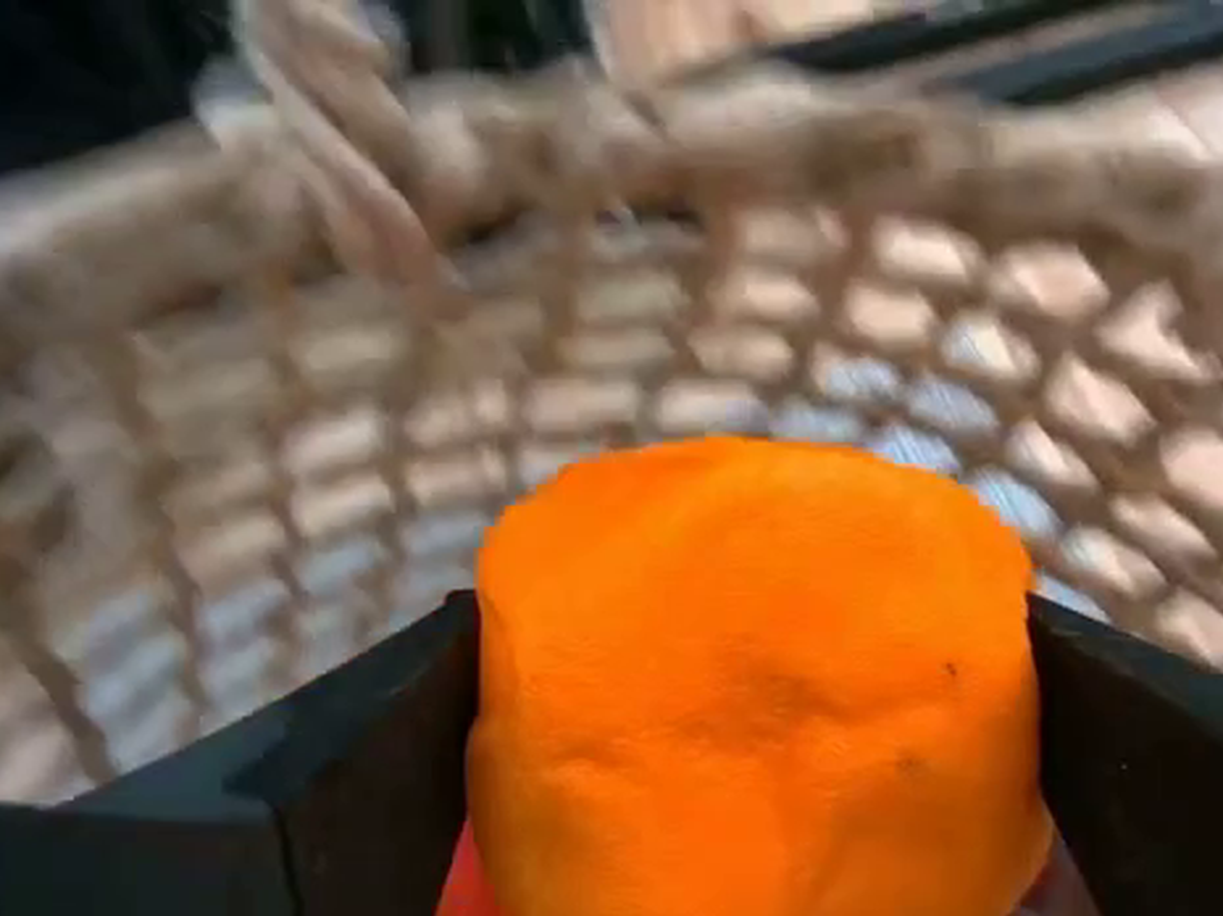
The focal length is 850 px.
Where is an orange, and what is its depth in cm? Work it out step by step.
Location: (748, 698)
Endpoints: (479, 692), (1037, 692)
Size in pixels = 1037 - 479 = 558 px
Physical size ~ 6.1 cm
Distance from the camera = focal length * physical size / size in pixels = 850 * 6.1 / 558 = 9.3 cm
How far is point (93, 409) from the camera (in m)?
0.137
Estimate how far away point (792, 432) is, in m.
0.204
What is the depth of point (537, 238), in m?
0.139
